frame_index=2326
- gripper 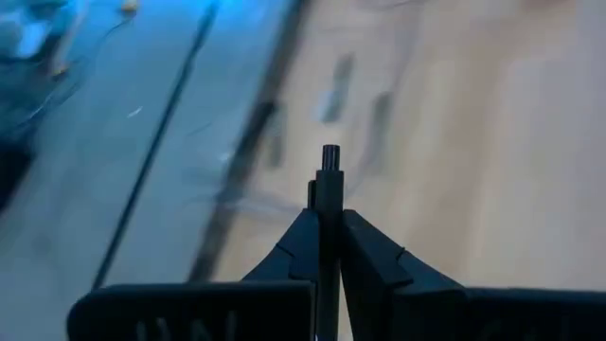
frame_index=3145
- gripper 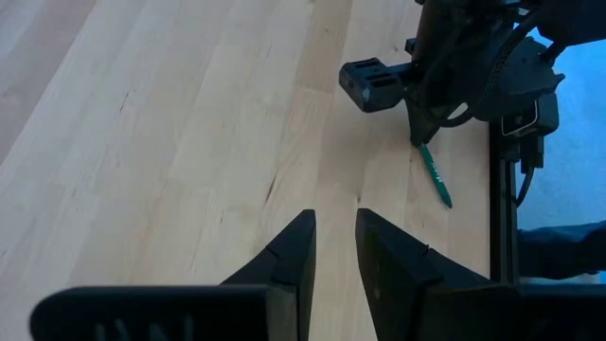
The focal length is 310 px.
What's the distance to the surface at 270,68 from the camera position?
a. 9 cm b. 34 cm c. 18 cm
b.
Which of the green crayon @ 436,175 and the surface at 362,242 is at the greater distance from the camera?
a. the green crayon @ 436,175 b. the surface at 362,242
a.
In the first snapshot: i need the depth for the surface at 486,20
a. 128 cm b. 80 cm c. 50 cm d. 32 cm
d.
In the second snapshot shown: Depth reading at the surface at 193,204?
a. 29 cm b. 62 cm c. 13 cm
a.
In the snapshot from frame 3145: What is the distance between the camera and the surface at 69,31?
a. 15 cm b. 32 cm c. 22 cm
b.
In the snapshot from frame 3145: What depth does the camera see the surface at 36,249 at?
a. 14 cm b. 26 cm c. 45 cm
b.
